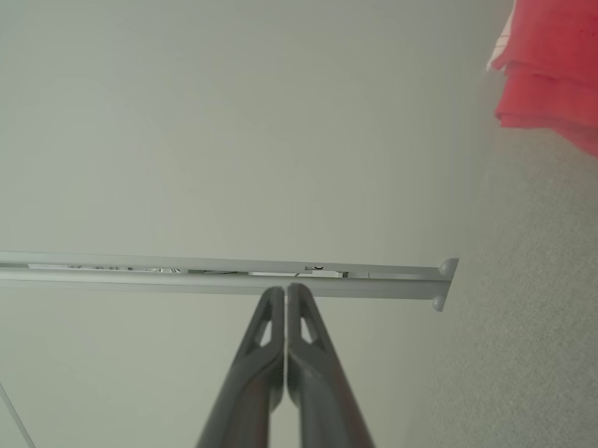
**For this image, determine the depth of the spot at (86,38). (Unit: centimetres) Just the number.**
55.4

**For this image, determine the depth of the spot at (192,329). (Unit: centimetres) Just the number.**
74.4

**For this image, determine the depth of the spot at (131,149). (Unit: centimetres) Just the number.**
61.9

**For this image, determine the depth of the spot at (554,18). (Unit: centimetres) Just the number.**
18.2

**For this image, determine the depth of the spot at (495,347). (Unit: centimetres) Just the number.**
30.5

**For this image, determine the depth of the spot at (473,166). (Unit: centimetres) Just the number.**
63.2

